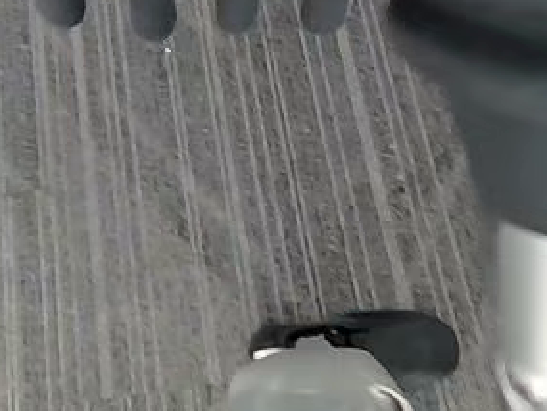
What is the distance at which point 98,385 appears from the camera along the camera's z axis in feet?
2.058

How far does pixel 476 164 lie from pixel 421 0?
0.061 ft

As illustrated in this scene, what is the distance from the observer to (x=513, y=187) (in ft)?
0.209

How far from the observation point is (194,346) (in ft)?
2.056

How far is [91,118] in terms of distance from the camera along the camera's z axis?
0.680 metres

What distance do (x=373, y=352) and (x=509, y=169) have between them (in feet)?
1.845

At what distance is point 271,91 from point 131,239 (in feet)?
0.745

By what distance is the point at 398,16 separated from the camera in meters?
0.070

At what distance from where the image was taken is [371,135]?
2.134 feet

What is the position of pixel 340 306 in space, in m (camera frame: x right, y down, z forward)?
(0.067, 0.100, 0.622)

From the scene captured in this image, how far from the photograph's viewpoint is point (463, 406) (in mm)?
597

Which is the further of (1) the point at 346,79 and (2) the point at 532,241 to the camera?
(1) the point at 346,79

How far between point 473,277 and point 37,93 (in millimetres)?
526

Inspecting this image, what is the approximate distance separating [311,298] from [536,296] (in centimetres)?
55.7

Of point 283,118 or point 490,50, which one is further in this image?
point 283,118

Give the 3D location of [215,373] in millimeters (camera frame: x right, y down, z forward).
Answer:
(-59, 168, 621)

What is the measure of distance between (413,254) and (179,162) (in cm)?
26.8

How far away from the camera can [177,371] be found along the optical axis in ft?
2.047

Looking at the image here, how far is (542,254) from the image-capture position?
6.9cm

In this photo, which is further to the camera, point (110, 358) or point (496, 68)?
point (110, 358)

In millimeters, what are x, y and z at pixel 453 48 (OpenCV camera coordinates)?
(18, -16, 60)
